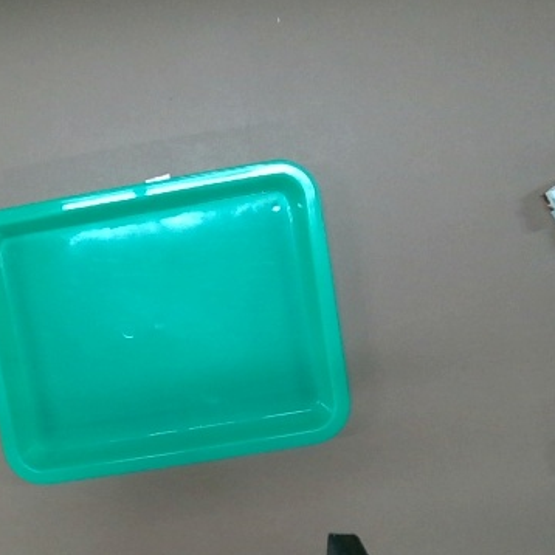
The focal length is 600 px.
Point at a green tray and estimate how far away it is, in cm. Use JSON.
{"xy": [154, 321], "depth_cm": 58.9}
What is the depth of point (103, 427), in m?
0.60
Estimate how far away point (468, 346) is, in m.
0.58
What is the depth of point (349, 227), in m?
0.57
